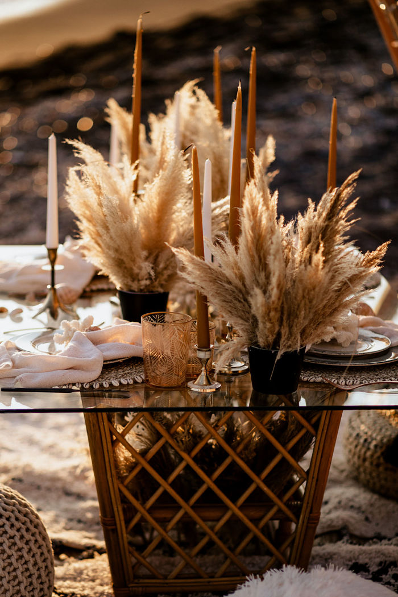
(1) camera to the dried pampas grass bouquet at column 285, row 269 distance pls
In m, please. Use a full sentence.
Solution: The dried pampas grass bouquet at column 285, row 269 lies at roughly 1.364 metres from the camera.
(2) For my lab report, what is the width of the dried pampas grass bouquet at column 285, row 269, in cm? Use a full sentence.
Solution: The width across the dried pampas grass bouquet at column 285, row 269 works out to 27.9 centimetres.
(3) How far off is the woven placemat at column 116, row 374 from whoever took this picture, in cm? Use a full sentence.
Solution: The z-distance from the camera to the woven placemat at column 116, row 374 is 145.9 centimetres.
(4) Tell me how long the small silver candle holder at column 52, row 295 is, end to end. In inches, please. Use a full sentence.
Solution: The physical length of the small silver candle holder at column 52, row 295 comes to roughly 5.3 inches.
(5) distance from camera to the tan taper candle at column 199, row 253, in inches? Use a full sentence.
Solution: Relative to the camera, the tan taper candle at column 199, row 253 sits at a depth of 55.1 inches.
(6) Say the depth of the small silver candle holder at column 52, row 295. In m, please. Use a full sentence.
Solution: Relative to the camera, the small silver candle holder at column 52, row 295 sits at a depth of 1.776 metres.
